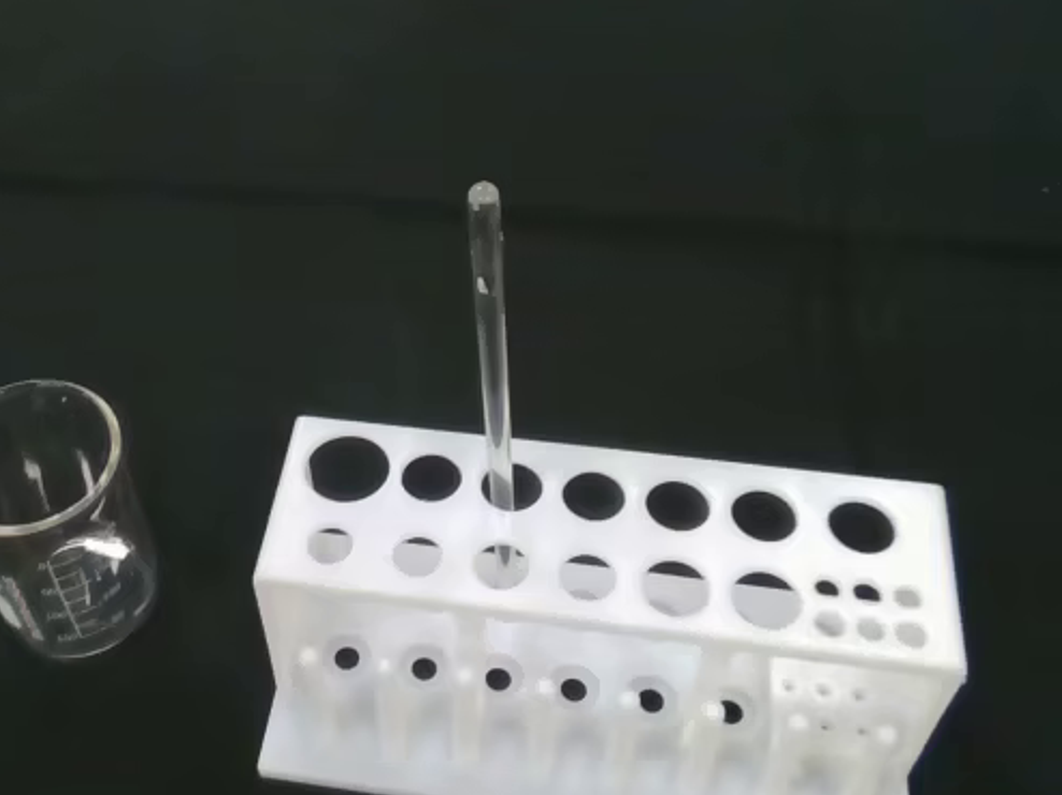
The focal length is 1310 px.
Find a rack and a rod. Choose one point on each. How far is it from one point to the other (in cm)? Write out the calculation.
Rack: pixel (611, 626), depth ~ 42.3 cm
Rod: pixel (493, 347), depth ~ 38.0 cm
Difference in the image plane ~ 10.0 cm
Depth difference = 42.3 - 38.0 = 4.3 cm
Total distance = sqrt(difference in the image plane**2 + depth difference**2) = sqrt(10.0**2 + 4.3**2) = 10.9 cm
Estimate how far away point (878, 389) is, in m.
0.592
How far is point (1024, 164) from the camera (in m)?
0.686
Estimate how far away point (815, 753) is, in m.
0.446
